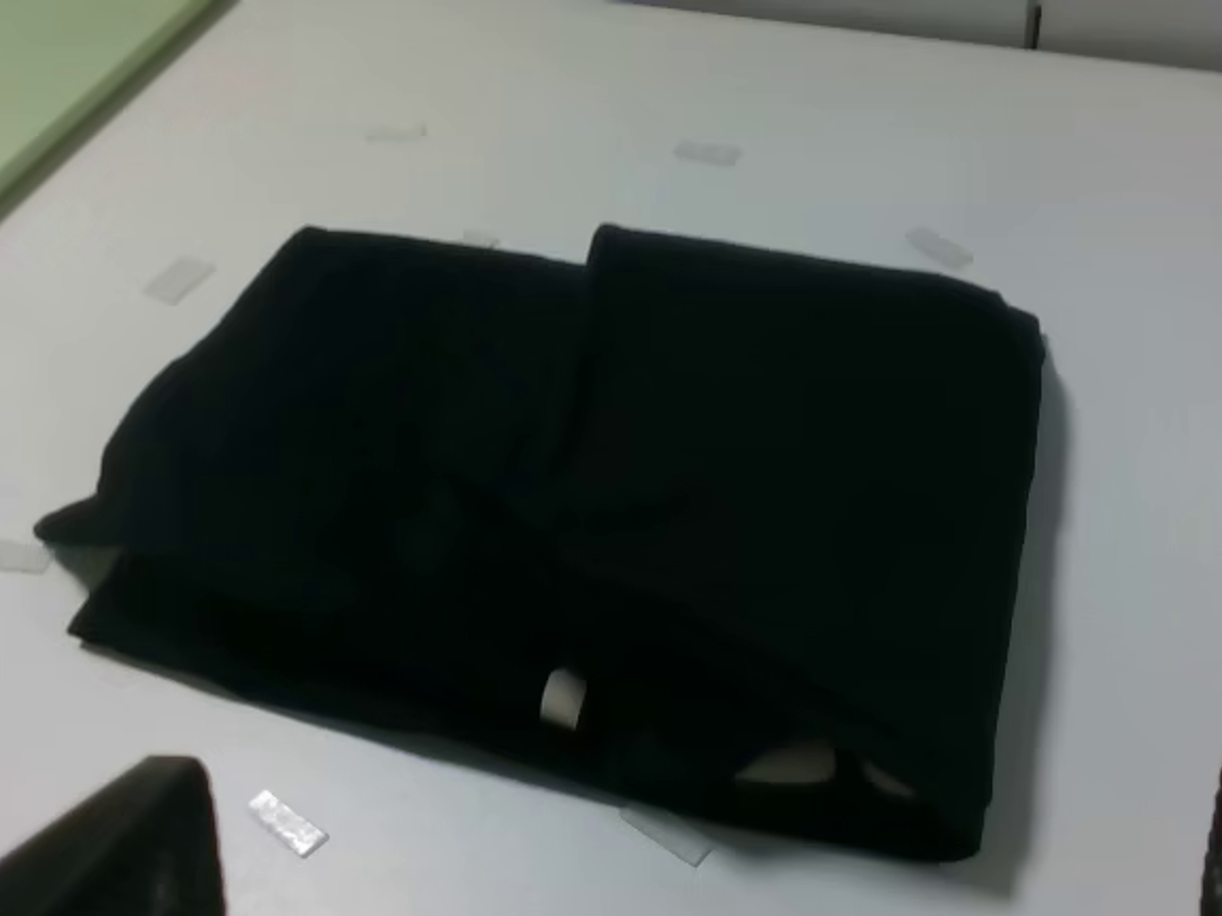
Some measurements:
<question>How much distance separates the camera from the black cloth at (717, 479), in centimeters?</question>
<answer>Close to 44.0cm.</answer>
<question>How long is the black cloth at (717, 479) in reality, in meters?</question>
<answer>Roughly 0.320m.</answer>
